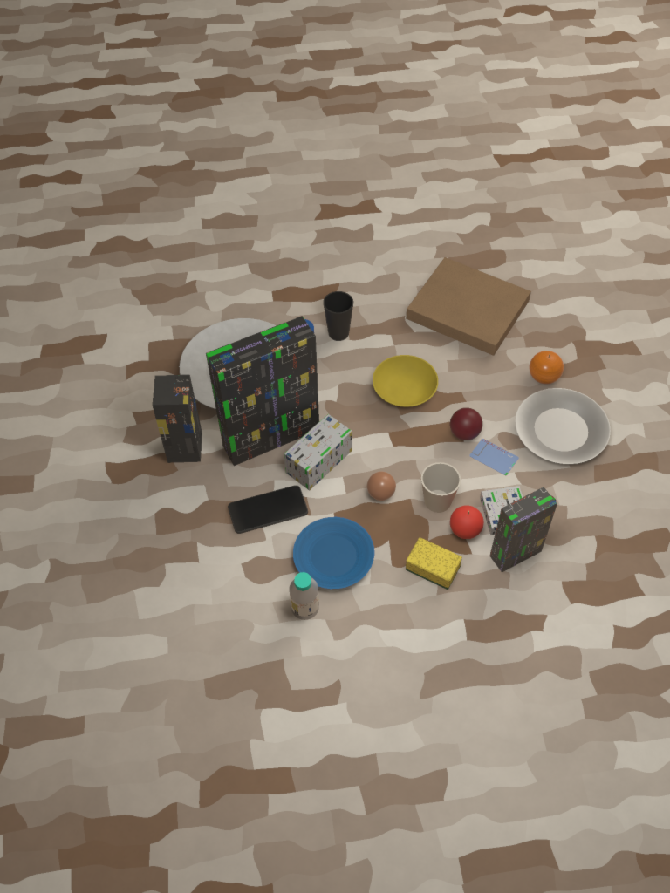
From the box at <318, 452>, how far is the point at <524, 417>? 0.44 metres
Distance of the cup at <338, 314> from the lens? 2.08 metres
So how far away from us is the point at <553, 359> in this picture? 2.04 metres
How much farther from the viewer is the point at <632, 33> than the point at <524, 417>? 0.80 metres
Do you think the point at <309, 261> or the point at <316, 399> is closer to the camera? the point at <316, 399>
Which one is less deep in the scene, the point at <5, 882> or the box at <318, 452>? the point at <5, 882>
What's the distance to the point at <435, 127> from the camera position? 2.58 metres
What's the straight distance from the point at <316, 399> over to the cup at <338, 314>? 0.24 metres
